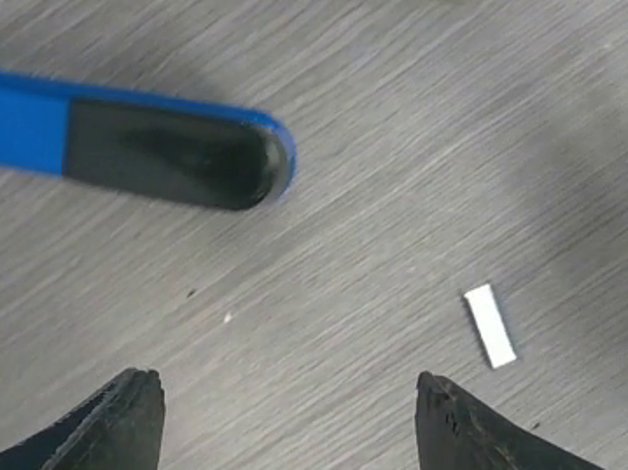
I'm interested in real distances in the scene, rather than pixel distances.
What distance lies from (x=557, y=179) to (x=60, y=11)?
19.5 centimetres

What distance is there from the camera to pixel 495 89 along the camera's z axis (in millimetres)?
267

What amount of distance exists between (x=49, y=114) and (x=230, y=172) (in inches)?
2.23

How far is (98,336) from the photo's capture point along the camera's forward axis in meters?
0.266

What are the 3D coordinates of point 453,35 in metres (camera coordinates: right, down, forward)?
(0.052, -0.073, 0.262)

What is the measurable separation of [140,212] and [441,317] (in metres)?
0.126

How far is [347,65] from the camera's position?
10.23 inches

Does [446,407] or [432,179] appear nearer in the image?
[446,407]

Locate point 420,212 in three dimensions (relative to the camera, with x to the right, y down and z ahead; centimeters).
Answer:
(4.2, -0.8, 27.1)

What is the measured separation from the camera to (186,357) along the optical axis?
10.67 inches

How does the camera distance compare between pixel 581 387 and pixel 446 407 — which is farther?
pixel 581 387

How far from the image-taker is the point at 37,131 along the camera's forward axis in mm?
205

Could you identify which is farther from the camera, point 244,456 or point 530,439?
point 244,456

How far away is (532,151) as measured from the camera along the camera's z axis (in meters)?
0.271

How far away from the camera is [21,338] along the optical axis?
0.263 meters

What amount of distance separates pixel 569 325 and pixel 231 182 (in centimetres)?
16.4

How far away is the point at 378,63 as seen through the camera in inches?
10.27

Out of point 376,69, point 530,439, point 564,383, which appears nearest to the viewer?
point 530,439

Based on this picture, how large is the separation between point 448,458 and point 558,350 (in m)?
0.190

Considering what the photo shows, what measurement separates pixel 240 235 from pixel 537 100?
125mm

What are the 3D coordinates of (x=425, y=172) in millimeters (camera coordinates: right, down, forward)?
(43, -24, 269)

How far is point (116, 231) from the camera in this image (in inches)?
10.26

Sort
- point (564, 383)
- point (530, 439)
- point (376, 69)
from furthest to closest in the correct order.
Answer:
point (564, 383) > point (376, 69) > point (530, 439)
